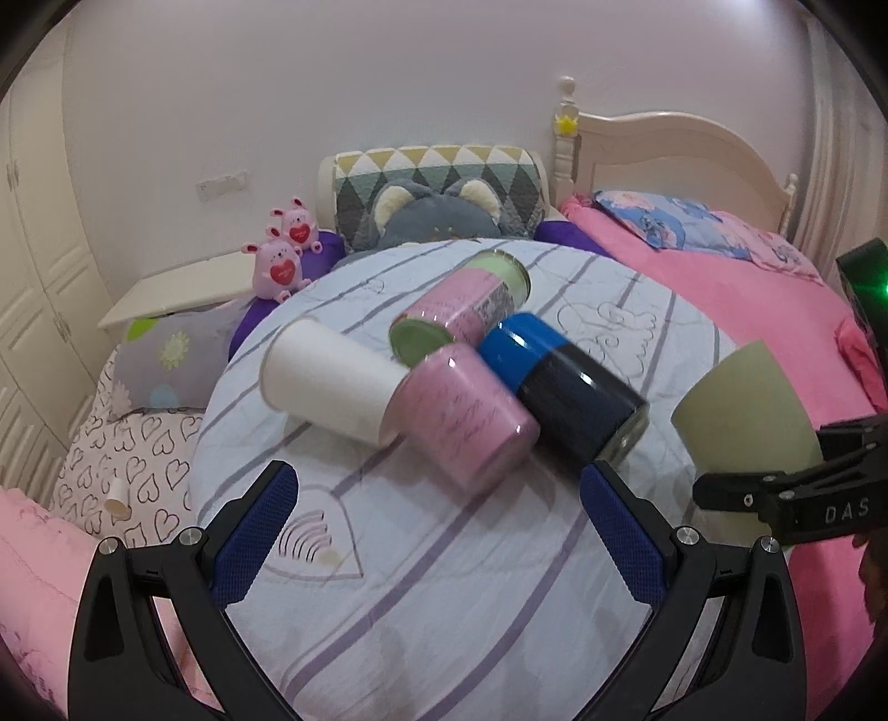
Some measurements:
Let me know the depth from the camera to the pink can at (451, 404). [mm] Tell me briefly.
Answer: Somewhere near 177 mm.
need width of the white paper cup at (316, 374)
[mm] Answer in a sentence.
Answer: It measures about 59 mm.
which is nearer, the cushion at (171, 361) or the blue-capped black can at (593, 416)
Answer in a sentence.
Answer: The nearer one is the blue-capped black can.
